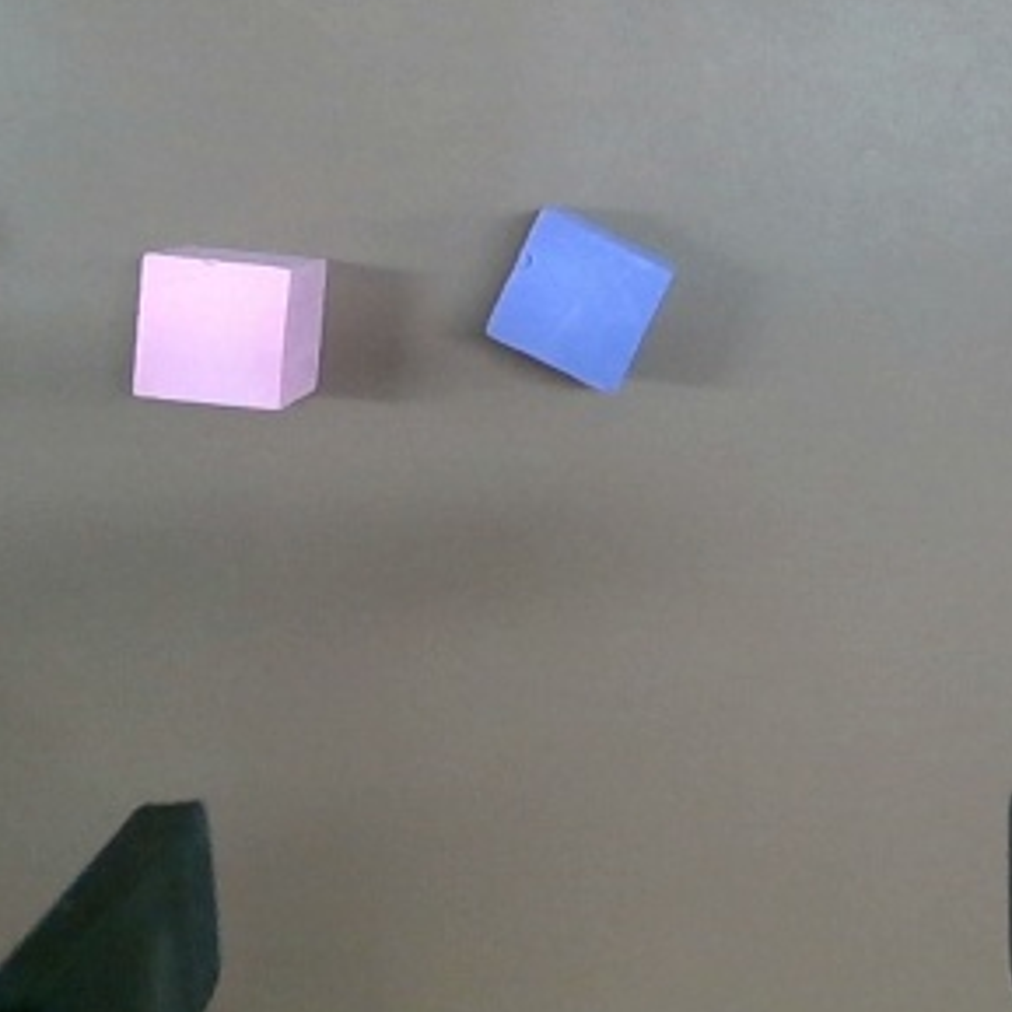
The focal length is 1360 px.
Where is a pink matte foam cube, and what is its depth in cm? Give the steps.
Position in the image: (225, 316)
Endpoints: (137, 321), (319, 335)
Apparent size = sqrt((319 - 137)^2 + (335 - 321)^2) = 183 px
Actual size: about 7.4 cm
Depth = focal length * actual size / apparent size = 1360 * 7.4 / 183 = 55.0 cm
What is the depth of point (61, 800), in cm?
63.8
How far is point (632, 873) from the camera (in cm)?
64.5
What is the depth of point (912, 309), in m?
0.621
